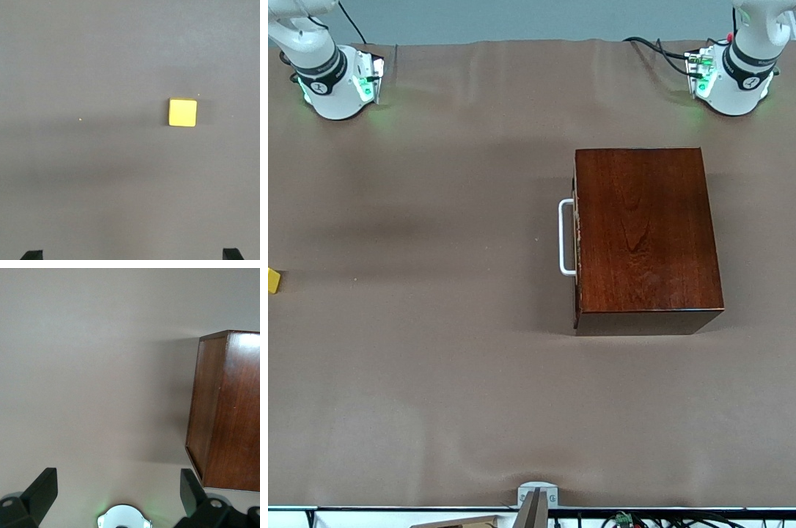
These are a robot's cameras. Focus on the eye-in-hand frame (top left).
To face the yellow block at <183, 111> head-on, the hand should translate 72 mm right and 72 mm up.
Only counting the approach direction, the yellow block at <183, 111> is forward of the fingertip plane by 425 mm.
